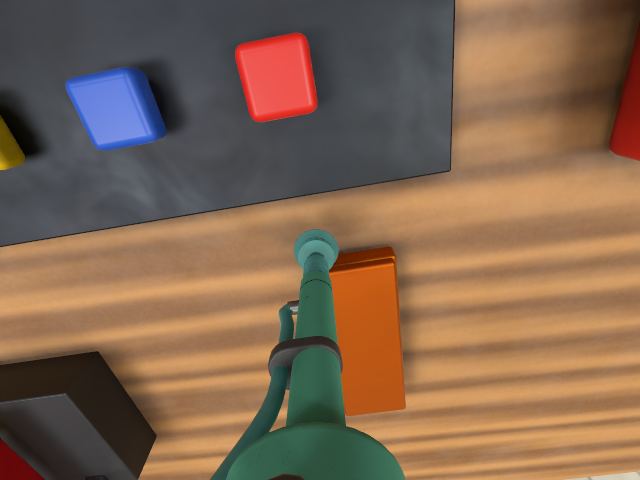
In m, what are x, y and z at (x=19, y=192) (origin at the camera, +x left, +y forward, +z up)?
(0.221, 0.231, 0.035)

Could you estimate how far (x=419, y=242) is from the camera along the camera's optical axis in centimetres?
27.1

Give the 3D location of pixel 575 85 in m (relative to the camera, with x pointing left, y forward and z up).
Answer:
(-0.176, 0.216, 0.106)

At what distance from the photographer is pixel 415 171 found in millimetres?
230

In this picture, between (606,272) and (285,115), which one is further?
(606,272)

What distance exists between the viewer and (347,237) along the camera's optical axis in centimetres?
26.8

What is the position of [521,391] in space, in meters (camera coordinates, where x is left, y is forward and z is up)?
(-0.235, 0.366, -0.176)

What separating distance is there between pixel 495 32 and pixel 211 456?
21.06 inches

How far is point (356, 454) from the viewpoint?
6.5 centimetres

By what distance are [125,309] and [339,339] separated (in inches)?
8.05

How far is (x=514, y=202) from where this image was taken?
256 mm

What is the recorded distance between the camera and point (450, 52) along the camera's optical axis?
195 millimetres

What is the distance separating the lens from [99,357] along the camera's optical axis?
1.055 ft

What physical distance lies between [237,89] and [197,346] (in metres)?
0.250

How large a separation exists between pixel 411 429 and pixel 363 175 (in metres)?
0.341

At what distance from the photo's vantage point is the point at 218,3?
182 millimetres

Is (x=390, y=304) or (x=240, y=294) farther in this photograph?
(x=240, y=294)

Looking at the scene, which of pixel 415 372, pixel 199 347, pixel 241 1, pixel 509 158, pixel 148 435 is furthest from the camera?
pixel 148 435

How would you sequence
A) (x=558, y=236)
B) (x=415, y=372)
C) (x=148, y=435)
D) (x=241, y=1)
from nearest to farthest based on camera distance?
(x=241, y=1) < (x=558, y=236) < (x=415, y=372) < (x=148, y=435)

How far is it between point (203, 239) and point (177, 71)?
4.96 inches

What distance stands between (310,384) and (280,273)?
0.189 m

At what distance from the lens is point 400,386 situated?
309mm

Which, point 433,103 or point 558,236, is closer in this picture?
point 433,103
